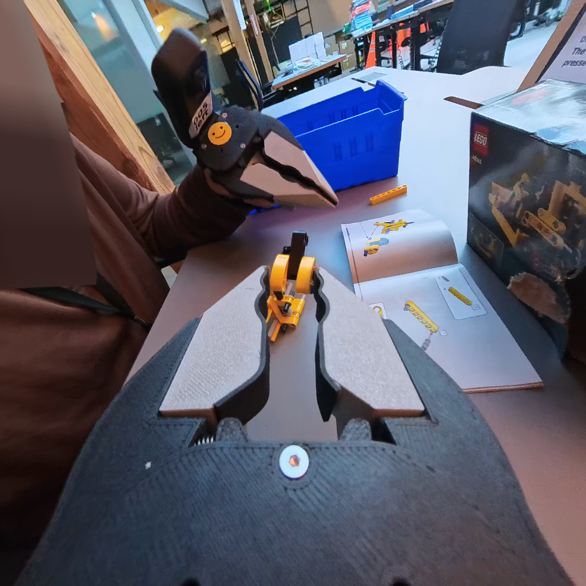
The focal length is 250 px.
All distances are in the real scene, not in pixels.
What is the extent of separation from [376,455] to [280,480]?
2.0cm

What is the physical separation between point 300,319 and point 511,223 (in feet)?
0.60

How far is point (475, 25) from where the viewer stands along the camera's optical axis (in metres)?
1.04

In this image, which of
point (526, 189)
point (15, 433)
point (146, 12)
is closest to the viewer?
point (526, 189)

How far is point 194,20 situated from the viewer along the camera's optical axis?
16.258 feet

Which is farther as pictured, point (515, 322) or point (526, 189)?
point (515, 322)

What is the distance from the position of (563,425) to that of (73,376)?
15.54 inches

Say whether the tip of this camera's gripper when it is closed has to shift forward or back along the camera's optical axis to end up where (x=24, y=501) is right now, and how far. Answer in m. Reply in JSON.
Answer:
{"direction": "forward", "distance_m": 0.072}

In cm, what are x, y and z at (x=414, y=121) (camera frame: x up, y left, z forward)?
(38.0, -27.0, 54.6)

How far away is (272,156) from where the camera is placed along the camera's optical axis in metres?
0.26

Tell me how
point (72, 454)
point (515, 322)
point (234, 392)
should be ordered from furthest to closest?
point (72, 454) > point (515, 322) > point (234, 392)

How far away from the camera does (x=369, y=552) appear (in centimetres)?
3.9

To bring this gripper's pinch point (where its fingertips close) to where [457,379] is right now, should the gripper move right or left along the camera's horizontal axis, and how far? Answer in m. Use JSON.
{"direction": "right", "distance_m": 0.114}

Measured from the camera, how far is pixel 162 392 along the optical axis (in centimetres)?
6.7

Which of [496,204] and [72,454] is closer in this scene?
[496,204]

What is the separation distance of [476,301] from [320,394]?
19.2 centimetres

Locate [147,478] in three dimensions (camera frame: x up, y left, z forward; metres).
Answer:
(-0.036, 0.028, 0.047)

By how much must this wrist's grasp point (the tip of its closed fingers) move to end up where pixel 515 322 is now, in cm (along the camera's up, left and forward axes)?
(-3.6, -16.7, 3.2)

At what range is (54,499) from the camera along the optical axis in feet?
0.80

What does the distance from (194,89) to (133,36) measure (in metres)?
4.99

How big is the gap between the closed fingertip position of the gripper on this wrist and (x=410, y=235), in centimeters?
16.7

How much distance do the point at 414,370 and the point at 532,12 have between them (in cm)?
634.4

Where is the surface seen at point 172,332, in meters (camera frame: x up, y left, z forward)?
(-0.049, 0.148, 0.302)

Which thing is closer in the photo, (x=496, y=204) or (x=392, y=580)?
(x=392, y=580)

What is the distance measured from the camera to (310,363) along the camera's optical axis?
0.21 meters

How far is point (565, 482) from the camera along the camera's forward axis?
124 mm

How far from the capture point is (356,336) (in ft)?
0.28
